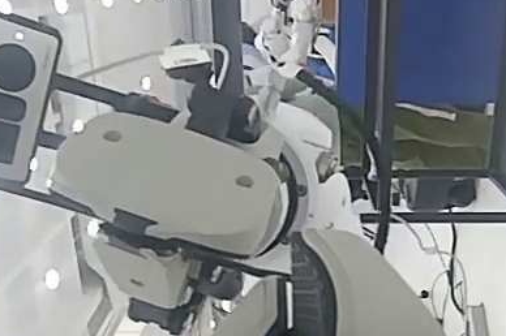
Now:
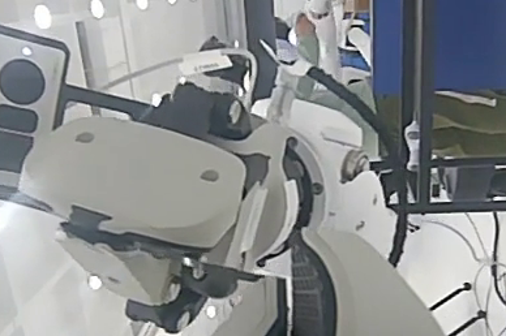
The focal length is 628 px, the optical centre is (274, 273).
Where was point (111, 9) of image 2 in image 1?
[75, 6]
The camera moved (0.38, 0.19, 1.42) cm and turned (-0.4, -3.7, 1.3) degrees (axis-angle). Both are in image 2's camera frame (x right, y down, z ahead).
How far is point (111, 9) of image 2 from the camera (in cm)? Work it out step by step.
Match in image 1: (75, 6)
Lens distortion: too large to triangulate
Estimated depth ~ 647.6 cm
